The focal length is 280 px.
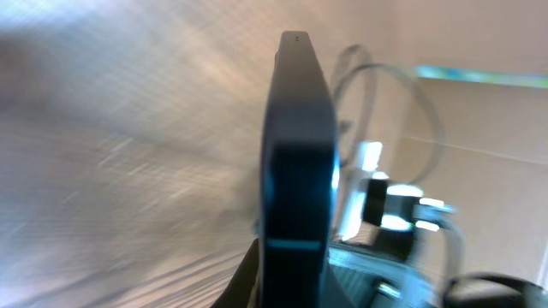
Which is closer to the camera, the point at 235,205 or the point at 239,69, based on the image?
the point at 239,69

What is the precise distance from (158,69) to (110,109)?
3.8 cm

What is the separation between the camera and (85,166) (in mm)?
149

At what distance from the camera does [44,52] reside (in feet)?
0.408

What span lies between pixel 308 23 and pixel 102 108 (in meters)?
0.228

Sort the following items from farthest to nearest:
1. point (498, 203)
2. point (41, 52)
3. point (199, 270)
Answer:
point (498, 203), point (199, 270), point (41, 52)

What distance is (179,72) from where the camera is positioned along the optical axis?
0.183 m

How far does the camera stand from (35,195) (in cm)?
13.4

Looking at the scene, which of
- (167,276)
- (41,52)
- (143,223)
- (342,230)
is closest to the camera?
(41,52)

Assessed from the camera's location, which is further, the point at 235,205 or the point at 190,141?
the point at 235,205

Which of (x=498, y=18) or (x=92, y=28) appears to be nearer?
(x=92, y=28)

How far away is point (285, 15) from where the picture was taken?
261 millimetres

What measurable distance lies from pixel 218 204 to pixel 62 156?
0.427ft

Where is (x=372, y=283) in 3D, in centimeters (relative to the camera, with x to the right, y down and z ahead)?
(6.1, 8.2, 17.5)

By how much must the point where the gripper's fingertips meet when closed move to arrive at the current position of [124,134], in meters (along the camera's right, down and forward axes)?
(-0.087, -0.045, 0.067)

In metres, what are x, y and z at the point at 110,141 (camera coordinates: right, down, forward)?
(-0.094, -0.007, 0.157)

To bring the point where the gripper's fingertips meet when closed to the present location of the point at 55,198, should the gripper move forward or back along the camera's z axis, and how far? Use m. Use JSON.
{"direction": "forward", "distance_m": 0.046}

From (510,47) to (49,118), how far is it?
91.0 centimetres

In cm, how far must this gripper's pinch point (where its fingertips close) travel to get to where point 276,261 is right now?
4.5

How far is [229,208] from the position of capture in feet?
0.854

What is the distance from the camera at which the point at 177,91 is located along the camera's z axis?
0.607ft

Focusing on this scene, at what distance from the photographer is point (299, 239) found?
0.051 m

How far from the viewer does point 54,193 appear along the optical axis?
0.140m

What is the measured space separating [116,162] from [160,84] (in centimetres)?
5.4

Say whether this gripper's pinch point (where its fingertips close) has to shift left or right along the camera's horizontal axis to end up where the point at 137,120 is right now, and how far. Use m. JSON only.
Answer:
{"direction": "left", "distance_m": 0.082}

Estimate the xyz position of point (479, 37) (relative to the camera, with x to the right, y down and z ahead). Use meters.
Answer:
(0.497, -0.286, 0.671)

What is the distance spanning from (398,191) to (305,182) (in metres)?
0.207
